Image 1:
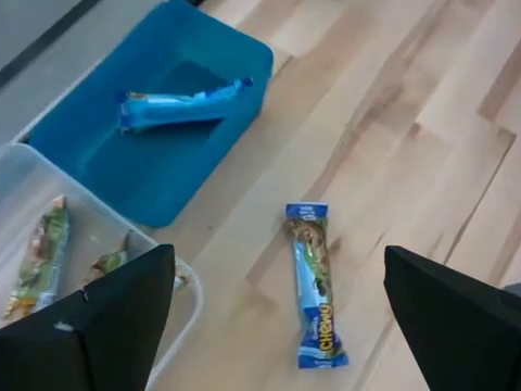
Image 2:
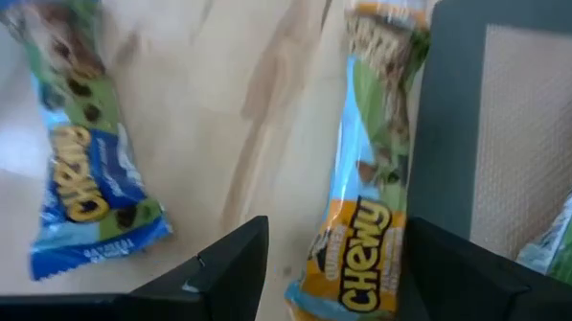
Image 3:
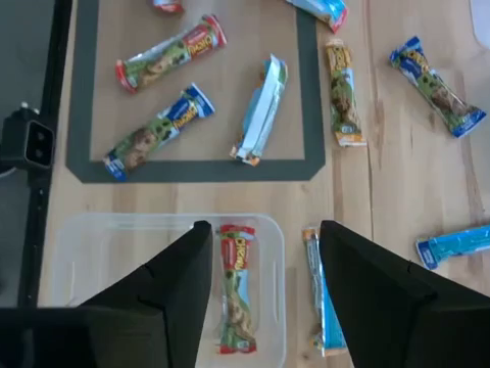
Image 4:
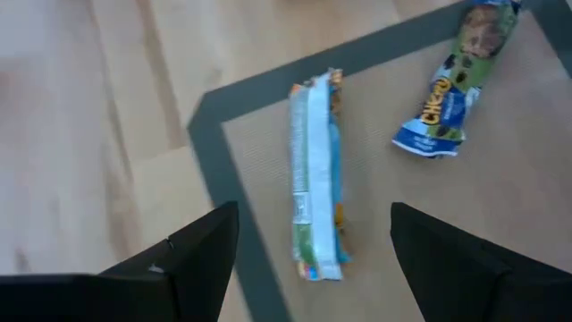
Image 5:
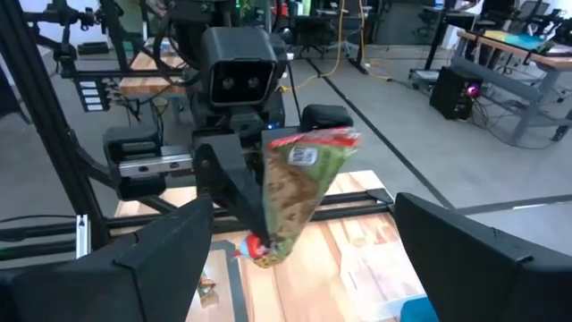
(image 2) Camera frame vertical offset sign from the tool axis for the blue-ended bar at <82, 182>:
up
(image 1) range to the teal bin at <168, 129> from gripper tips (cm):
27.3
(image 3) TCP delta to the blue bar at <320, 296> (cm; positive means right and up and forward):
(7.0, -17.6, 18.5)
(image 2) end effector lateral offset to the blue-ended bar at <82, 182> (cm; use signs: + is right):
-8.4
